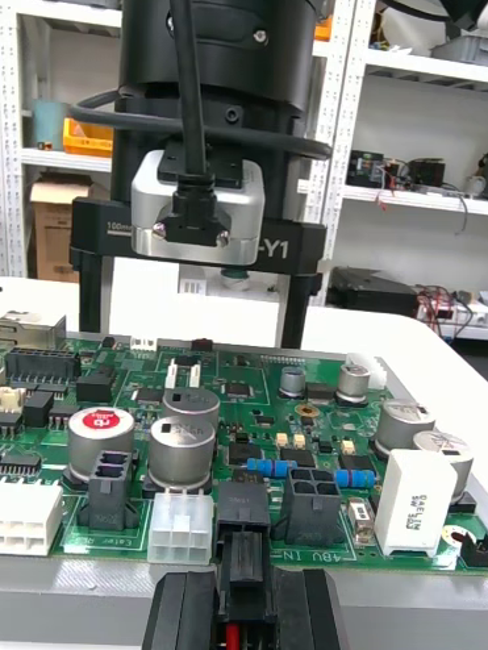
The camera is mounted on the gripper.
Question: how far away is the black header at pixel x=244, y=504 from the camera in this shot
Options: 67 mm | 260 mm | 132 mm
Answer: 132 mm

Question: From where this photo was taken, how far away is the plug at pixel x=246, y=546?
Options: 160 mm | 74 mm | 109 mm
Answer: 109 mm

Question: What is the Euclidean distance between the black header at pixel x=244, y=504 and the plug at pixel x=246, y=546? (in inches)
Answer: 0.9 in

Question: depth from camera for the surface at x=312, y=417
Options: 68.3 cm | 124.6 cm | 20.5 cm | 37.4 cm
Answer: 20.5 cm

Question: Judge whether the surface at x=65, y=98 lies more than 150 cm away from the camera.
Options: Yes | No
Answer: Yes

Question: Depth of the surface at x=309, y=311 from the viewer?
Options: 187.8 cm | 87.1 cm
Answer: 87.1 cm

